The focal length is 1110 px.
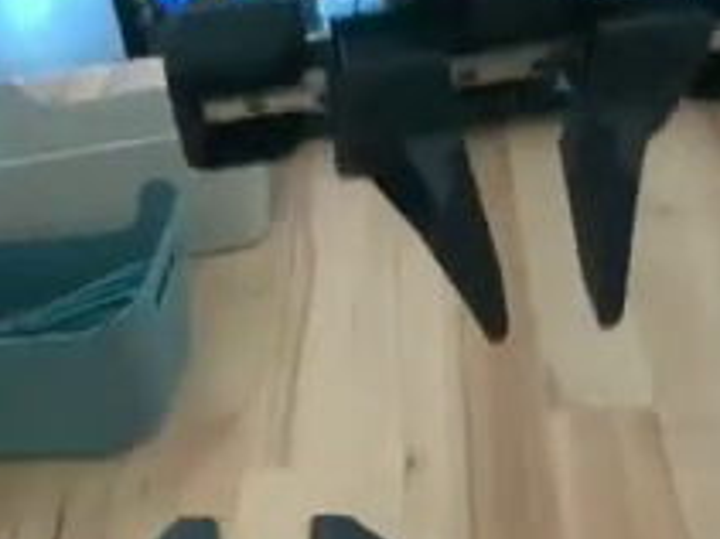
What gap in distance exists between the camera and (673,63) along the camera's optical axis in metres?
0.334

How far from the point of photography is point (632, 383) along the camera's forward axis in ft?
1.692

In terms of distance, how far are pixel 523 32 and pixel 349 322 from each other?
27.9 cm

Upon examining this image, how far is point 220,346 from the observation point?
579 millimetres

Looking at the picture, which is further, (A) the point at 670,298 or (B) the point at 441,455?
(A) the point at 670,298

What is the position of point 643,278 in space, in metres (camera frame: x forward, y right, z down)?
(0.584, 0.137, 0.006)

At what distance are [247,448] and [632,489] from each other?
6.57 inches

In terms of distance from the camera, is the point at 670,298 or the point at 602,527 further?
the point at 670,298

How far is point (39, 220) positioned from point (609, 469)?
0.330 meters

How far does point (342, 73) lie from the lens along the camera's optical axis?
317 millimetres

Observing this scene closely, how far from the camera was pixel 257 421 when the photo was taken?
524 millimetres

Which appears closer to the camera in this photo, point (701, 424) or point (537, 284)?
point (701, 424)

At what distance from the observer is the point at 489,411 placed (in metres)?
0.512

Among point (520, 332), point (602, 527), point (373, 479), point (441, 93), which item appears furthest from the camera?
point (520, 332)

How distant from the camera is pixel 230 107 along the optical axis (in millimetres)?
327

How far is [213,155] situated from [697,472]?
0.806 ft

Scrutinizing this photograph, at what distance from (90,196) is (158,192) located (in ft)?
0.159

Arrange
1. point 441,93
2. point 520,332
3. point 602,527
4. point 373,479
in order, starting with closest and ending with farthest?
1. point 441,93
2. point 602,527
3. point 373,479
4. point 520,332

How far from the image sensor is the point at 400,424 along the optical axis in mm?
510

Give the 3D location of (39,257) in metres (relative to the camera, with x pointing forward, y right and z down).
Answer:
(0.596, -0.177, -0.007)

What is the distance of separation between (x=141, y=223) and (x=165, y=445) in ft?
0.428

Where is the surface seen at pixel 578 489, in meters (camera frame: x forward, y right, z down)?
(0.465, 0.087, 0.091)

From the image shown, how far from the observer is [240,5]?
324 mm
